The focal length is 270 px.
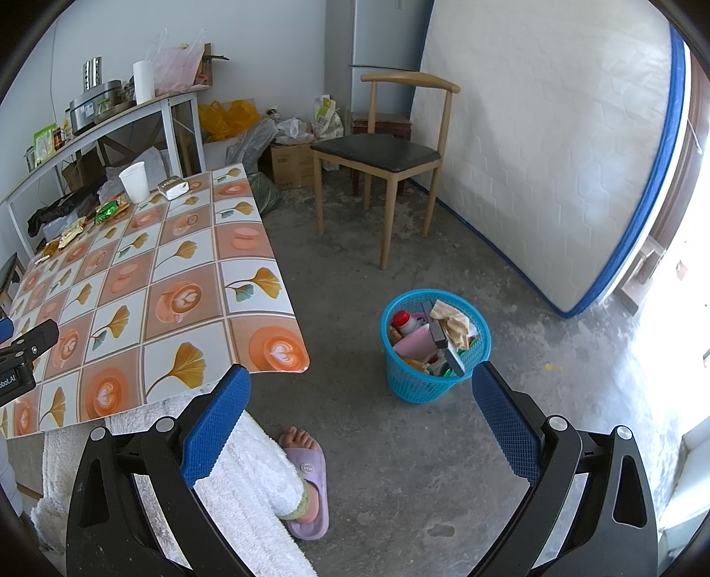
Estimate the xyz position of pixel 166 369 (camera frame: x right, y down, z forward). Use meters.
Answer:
(-0.170, 0.068, 0.184)

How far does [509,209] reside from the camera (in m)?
1.01

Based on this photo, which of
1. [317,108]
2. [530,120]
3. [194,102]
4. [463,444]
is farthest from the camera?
[317,108]

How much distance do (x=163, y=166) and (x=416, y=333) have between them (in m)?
1.60

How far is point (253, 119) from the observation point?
143.3 cm

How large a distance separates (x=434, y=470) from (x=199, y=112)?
207.4 centimetres

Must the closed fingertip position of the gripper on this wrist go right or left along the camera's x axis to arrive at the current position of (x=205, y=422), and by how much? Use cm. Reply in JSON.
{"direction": "left", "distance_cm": 4.9}

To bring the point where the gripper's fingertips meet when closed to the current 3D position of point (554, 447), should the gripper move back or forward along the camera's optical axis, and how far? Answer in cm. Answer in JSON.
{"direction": "back", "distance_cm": 7.6}

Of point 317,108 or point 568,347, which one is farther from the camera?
point 317,108

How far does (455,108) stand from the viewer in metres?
1.10

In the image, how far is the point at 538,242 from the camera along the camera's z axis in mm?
921

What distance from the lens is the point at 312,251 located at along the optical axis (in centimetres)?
108.9

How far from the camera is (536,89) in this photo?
0.68m

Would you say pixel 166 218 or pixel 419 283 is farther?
pixel 419 283

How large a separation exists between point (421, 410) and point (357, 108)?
5.476ft

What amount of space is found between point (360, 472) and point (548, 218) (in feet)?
3.42

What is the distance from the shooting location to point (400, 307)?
0.63 meters

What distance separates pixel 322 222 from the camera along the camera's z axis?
1.15 meters

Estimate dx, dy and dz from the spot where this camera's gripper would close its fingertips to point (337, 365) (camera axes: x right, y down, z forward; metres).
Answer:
(-0.072, 0.169, 0.601)

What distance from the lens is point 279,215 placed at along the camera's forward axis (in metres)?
1.29

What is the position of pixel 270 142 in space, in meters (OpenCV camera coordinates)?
(-0.503, -0.801, 1.266)

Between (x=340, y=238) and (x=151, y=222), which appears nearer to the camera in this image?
(x=151, y=222)

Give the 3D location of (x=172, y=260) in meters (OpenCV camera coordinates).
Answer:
(-0.250, -0.039, 0.295)

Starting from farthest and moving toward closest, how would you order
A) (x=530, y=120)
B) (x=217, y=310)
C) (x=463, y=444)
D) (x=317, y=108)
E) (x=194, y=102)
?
1. (x=317, y=108)
2. (x=194, y=102)
3. (x=530, y=120)
4. (x=463, y=444)
5. (x=217, y=310)

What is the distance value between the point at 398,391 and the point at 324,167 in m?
1.50

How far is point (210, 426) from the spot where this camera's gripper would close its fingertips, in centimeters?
7.8

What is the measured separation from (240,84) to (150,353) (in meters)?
2.14
